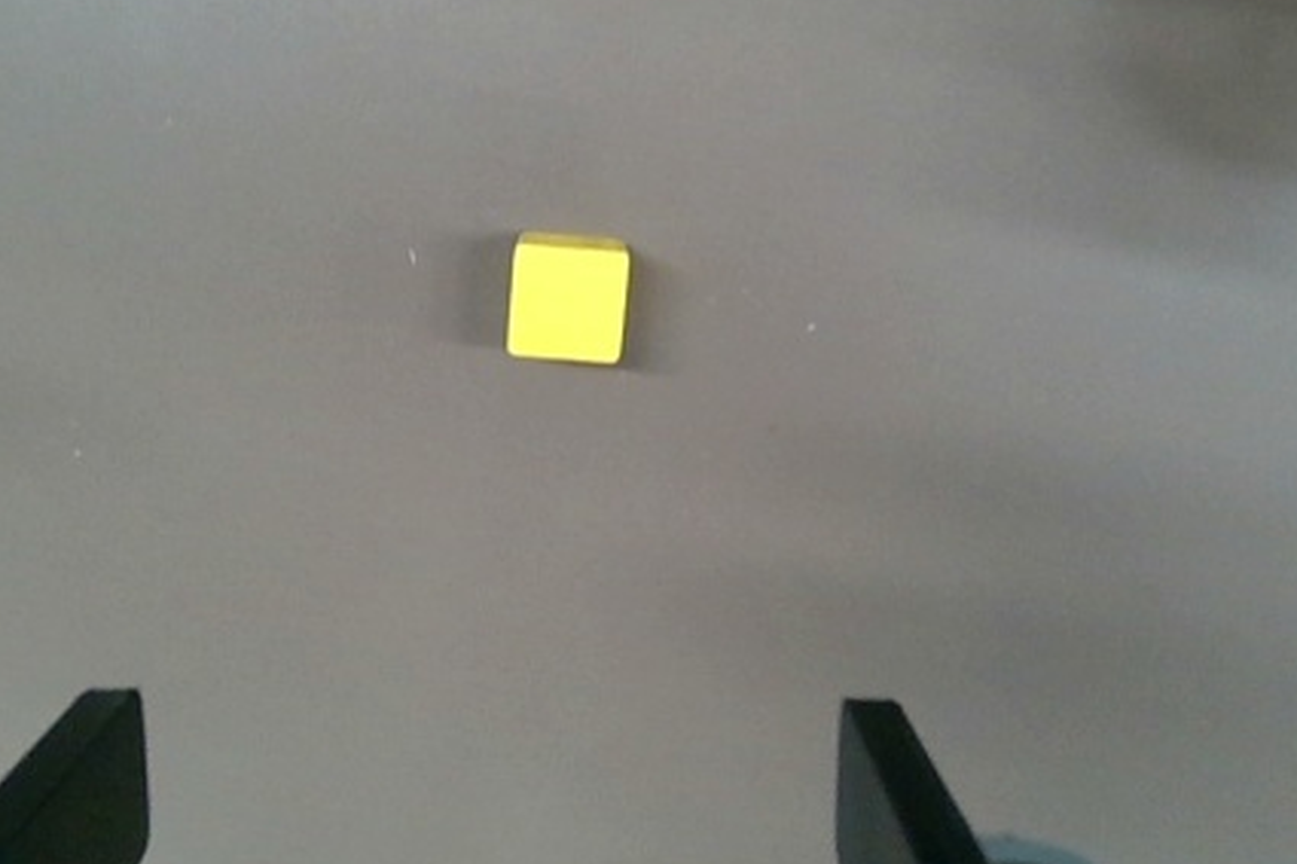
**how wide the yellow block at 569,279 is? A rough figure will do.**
~2 in.

